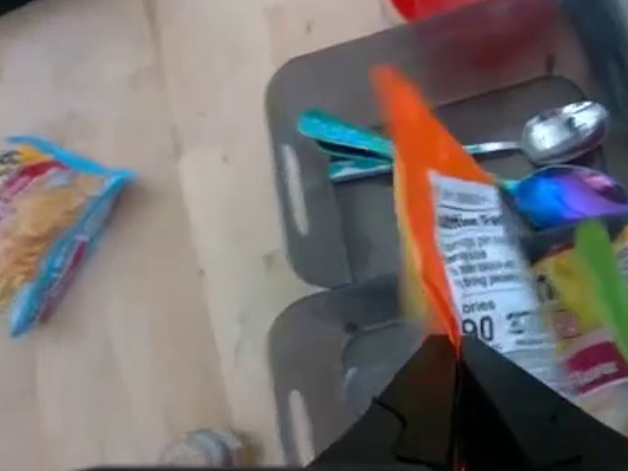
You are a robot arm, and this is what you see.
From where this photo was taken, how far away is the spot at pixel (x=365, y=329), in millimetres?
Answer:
I'd say 339 mm.
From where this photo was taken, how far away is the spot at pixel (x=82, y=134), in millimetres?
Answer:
I'd say 469 mm.
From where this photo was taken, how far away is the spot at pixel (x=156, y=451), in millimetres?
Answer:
I'd say 368 mm.
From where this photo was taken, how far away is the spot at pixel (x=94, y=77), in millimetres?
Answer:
I'd say 483 mm.
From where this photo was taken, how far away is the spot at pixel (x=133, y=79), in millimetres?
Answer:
I'd say 468 mm.
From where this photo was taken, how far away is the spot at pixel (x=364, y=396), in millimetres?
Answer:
I'd say 330 mm.
